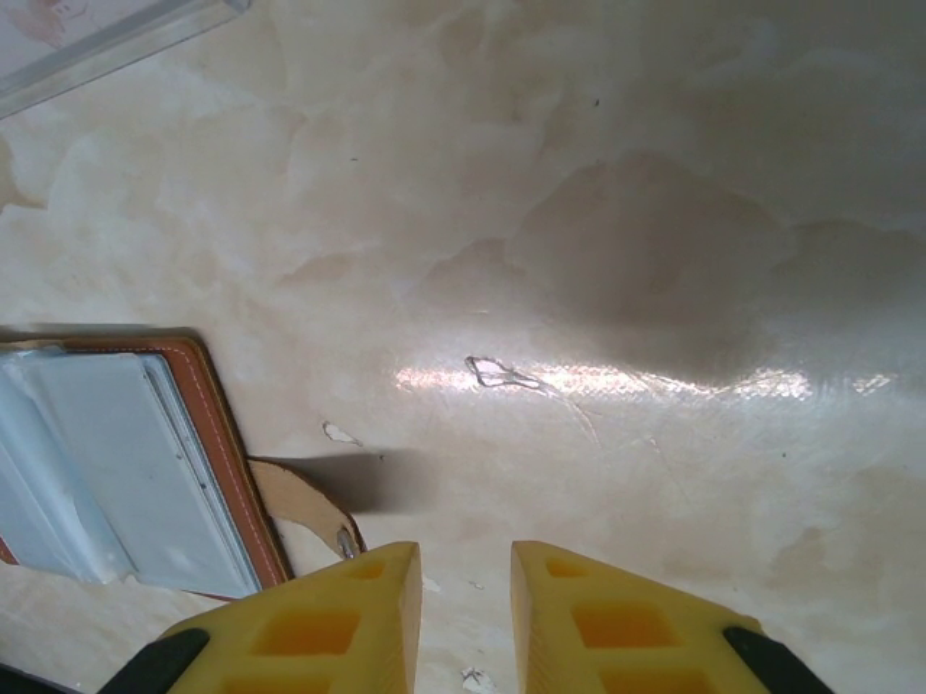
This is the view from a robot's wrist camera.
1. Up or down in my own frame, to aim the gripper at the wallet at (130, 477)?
down
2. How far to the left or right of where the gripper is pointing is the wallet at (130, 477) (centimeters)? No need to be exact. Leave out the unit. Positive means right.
-11
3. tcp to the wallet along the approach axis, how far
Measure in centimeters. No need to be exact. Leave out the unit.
8
